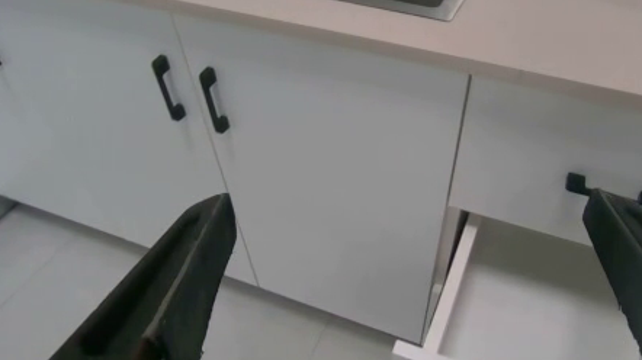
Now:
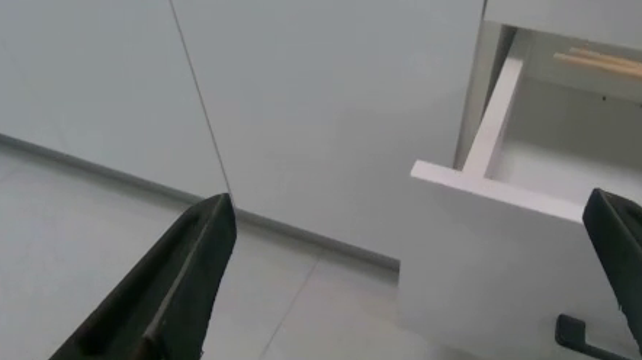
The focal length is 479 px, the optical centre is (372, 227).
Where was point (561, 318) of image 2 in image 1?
out of view
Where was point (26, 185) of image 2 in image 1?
[80, 256]
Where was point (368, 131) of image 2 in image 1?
[367, 254]
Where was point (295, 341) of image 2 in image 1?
out of view
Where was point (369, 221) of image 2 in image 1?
[368, 307]
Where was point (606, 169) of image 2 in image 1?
[544, 289]
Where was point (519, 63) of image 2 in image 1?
[474, 230]
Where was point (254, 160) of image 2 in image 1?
[278, 260]
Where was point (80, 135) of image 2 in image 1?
[132, 226]
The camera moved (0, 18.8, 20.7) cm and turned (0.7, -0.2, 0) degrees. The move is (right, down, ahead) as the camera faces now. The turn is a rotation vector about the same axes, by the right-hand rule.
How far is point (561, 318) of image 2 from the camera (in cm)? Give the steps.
Same point in image 1: out of view, so can't triangulate
Depth by eye ≈ 37.5 cm
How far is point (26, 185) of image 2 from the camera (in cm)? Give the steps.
Same point in image 1: (80, 256)
Lens distortion: small
With the camera's turn undone = (80, 256) rotated by (-0.7, 0.2, 0) degrees = (82, 262)
Parallax in y = 262 - 185 = 77 px
Pixels from centre = 262 - 227 = 35 px
Depth = (focal length · move down - pixels from centre · move ahead) / parallax = (479 · 18.8 - 35 · 20.7) / 77 = (9005.2 - 724.5) / 77 = 8280.7 / 77 = 107.5 cm
